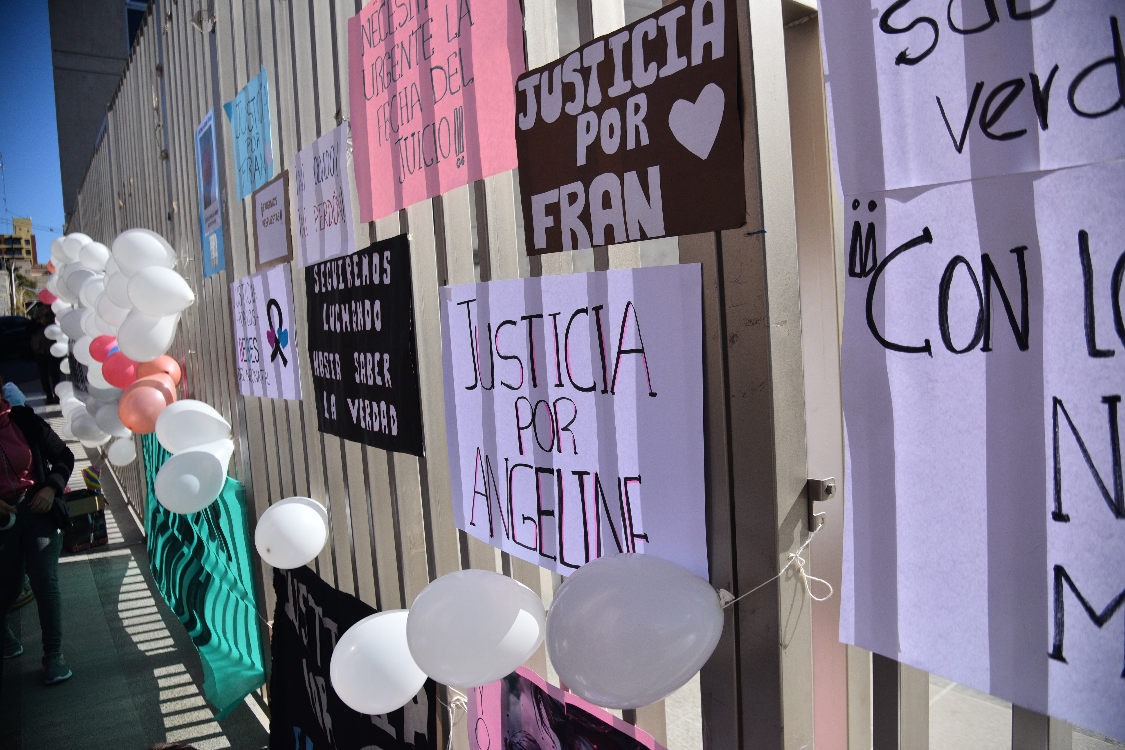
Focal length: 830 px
Operator: Say the depth of the white balloon at (632,630). (in feet) Roughly is fine.
Robot: 4 ft.
Operator: I'm trying to figure out if the handwritten sign at (578,415) or the black poster at (366,346) is closer to the camera. Which?
Robot: The handwritten sign.
Operator: Distance between the white balloon at (632,630) and the black poster at (366,346) please
(in feet) Roughly is fine.
Robot: 4 ft.
